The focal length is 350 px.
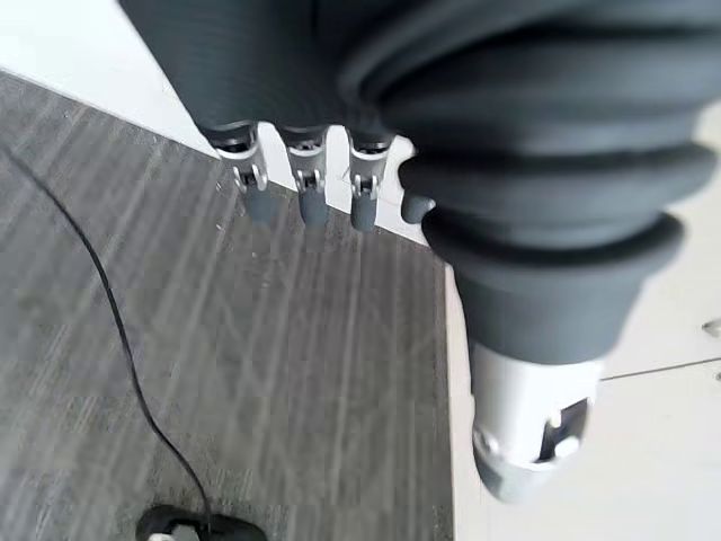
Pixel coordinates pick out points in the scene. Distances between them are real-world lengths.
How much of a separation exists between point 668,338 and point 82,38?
38.94 inches

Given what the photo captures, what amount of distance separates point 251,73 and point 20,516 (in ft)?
2.06

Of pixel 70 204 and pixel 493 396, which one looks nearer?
pixel 493 396

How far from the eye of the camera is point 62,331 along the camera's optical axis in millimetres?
516

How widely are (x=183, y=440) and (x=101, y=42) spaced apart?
660 mm

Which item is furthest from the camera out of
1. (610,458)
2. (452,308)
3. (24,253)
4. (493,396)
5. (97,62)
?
(452,308)

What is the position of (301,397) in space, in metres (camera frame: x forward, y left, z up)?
(0.633, 0.119, -0.194)

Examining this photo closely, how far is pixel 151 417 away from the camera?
52.4 cm

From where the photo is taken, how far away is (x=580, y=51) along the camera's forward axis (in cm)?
3.9

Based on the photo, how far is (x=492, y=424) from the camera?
0.210 feet

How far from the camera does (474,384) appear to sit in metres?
0.07

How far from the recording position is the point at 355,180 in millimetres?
152

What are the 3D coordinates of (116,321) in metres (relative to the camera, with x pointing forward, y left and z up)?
(0.553, 0.398, -0.049)

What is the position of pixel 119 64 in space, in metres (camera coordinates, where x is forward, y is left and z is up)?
(0.600, 0.429, 0.395)

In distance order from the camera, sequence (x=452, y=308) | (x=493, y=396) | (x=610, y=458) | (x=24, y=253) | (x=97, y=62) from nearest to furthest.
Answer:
(x=493, y=396) → (x=610, y=458) → (x=24, y=253) → (x=97, y=62) → (x=452, y=308)

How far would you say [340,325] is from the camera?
0.73m

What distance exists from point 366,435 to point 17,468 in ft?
1.65

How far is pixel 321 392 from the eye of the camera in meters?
0.65

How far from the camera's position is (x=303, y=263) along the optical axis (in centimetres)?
74.9

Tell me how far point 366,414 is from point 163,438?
1.120 feet

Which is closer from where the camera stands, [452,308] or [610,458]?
[610,458]

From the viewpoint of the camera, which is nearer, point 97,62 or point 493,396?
point 493,396

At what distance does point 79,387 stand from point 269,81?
610mm
